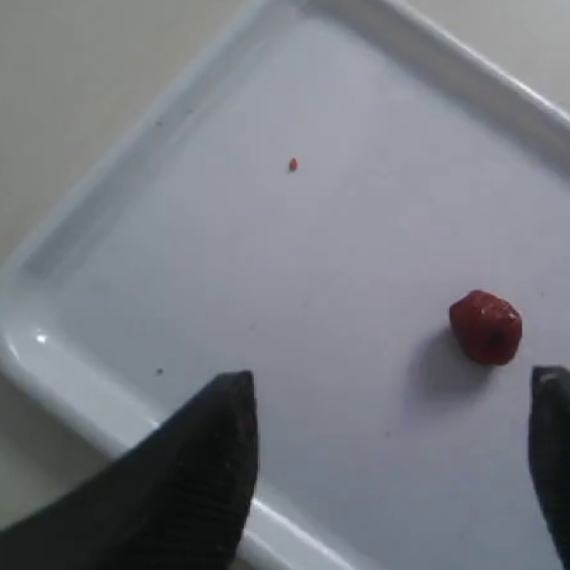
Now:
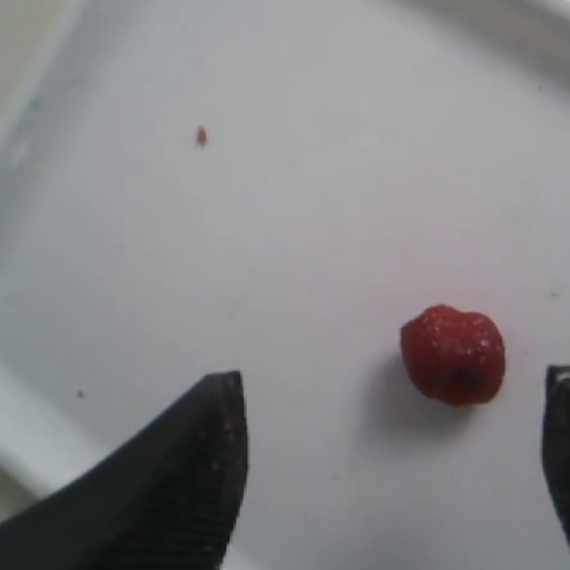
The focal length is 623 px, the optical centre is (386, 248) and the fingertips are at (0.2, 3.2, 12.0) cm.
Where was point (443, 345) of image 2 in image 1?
[483, 317]
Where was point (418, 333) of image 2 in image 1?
[463, 309]
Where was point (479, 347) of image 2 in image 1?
[508, 318]
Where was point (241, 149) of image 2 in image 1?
[324, 176]
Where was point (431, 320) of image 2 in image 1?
[473, 299]
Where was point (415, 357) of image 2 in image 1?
[461, 327]
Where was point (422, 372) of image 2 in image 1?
[466, 338]
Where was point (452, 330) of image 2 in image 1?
[489, 306]
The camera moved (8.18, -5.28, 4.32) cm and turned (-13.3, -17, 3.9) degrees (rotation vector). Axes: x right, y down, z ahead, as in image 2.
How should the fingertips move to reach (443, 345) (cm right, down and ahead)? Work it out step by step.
Match in image 1: (483, 317)
Lens distortion: small
With the camera's turn undone = (483, 317) rotated by (13.3, 17, -3.9) degrees = (689, 156)
Parallax in x = 689 − 443 = 246 px
Pixels from centre = 689 − 386 = 303 px
Depth = (focal length × move right − pixels from centre × move ahead) / parallax = (623 × 8.18 − 303 × 4.32) / 246 = (5096.14 − 1308.96) / 246 = 3787.18 / 246 = 15.4 cm
Right of the camera = (x − centre x) × depth / focal length = (443 − 386) × 15.4 / 623 = 1.4 cm
Down from the camera = (y − centre y) × depth / focal length = (345 − 248) × 15.4 / 623 = 2.4 cm
From the fingertips = (right, down, depth) − fingertips = (1.4, 2.4, 15.4) − (0.2, 3.2, 12.0) = (1.2, -0.8, 3.4) cm
Between the fingers? no
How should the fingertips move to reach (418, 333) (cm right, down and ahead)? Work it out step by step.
Match in image 1: (463, 309)
Lens distortion: small
With the camera's turn undone = (463, 309) rotated by (13.3, 17, -3.9) degrees = (665, 149)
Parallax in x = 665 − 418 = 247 px
Pixels from centre = 665 − 386 = 279 px
Depth = (focal length × move right − pixels from centre × move ahead) / parallax = (623 × 8.18 − 279 × 4.32) / 247 = (5096.14 − 1205.28) / 247 = 3890.86 / 247 = 15.8 cm
Right of the camera = (x − centre x) × depth / focal length = (418 − 386) × 15.8 / 623 = 0.8 cm
Down from the camera = (y − centre y) × depth / focal length = (333 − 248) × 15.8 / 623 = 2.2 cm
From the fingertips = (right, down, depth) − fingertips = (0.8, 2.2, 15.8) − (0.2, 3.2, 12.0) = (0.6, -1.0, 3.8) cm
Between the fingers? no
